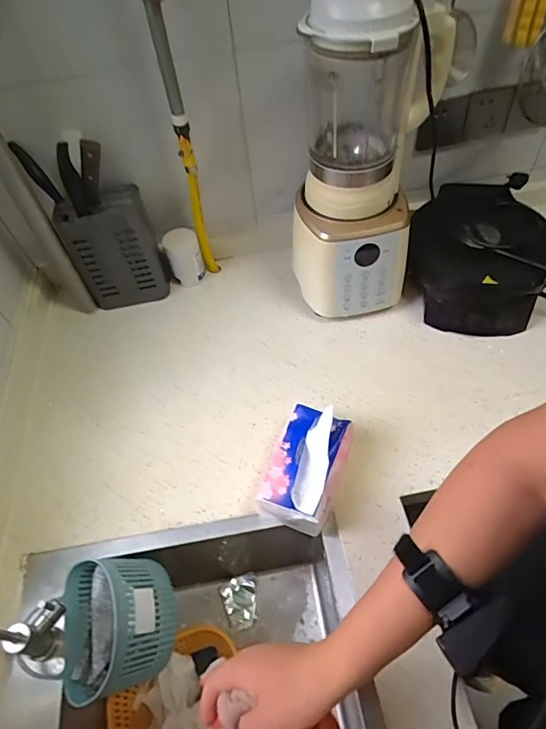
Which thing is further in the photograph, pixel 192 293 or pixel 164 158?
pixel 192 293

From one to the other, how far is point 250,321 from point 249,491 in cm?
33.6

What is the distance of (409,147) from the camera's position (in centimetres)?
83.1

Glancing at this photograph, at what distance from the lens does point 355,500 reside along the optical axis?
648mm

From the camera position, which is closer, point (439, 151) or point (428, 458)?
point (428, 458)

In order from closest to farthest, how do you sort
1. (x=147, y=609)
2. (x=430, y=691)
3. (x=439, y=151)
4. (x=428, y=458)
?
1. (x=430, y=691)
2. (x=147, y=609)
3. (x=428, y=458)
4. (x=439, y=151)

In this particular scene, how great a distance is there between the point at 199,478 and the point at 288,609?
0.953 ft

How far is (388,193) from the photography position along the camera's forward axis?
71.2 centimetres

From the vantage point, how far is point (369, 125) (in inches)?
25.48

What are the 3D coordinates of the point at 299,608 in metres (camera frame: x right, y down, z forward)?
(0.046, 0.418, 0.758)

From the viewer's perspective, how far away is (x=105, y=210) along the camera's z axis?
76.8 cm

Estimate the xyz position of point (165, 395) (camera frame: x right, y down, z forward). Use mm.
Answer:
(-190, 55, 784)

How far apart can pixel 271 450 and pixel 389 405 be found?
0.214 metres

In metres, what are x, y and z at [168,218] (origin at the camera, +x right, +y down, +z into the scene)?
(-0.213, -0.296, 0.899)

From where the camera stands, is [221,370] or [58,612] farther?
[221,370]

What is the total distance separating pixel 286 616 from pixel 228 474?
0.282m

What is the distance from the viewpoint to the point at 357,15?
19.62 inches

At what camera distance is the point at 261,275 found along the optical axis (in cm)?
91.7

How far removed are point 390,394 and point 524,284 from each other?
28.3 centimetres

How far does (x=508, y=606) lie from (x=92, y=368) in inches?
28.85

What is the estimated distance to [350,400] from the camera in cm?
75.2

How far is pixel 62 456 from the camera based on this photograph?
28.18 inches

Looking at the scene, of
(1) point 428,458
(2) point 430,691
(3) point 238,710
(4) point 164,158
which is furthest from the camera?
(4) point 164,158
